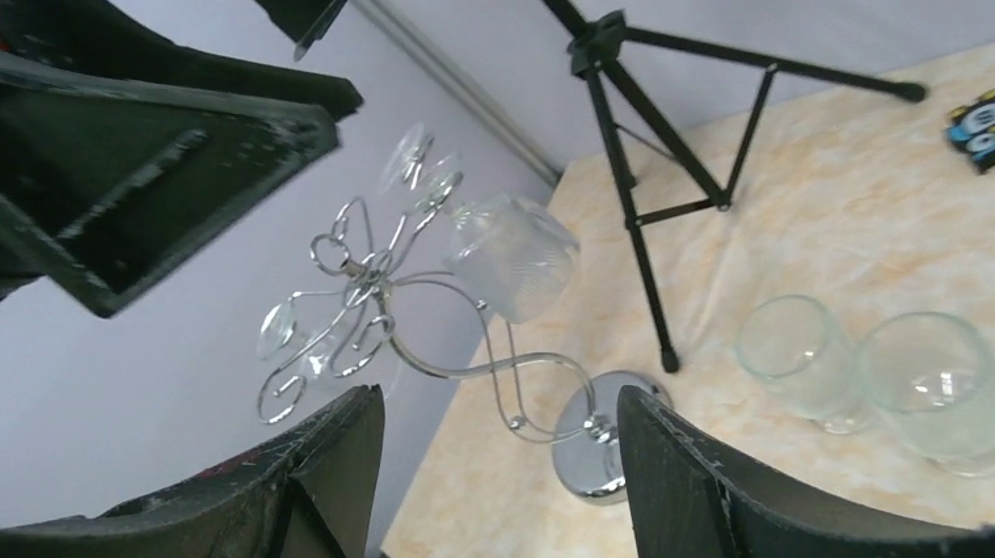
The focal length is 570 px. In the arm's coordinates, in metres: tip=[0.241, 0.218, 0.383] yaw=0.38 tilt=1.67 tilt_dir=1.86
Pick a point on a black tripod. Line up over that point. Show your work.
Black tripod: at (602, 36)
Spot straight below the gripper: below the picture
Error right in the picture: about 0.041 m
Error up in the picture: about 0.425 m
Picture right, in the arm's axes = (cos(yaw), sin(yaw)) = (cos(0.38), sin(0.38)) = (0.929, 0.371)
Picture up, in the arm's axes = (-sin(yaw), cos(yaw)) = (-0.371, 0.929)
Move = error right * picture right + error up * picture up = 0.041 * (0.929, 0.371) + 0.425 * (-0.371, 0.929) = (-0.120, 0.410) m
New position = tip + move = (0.241, 0.218) + (-0.120, 0.410) = (0.121, 0.628) m
Distance to move = sqrt((-0.120)^2 + 0.410^2) = 0.427 m
Lined up already (within 0.02 m)? 0.427 >= 0.02, so no
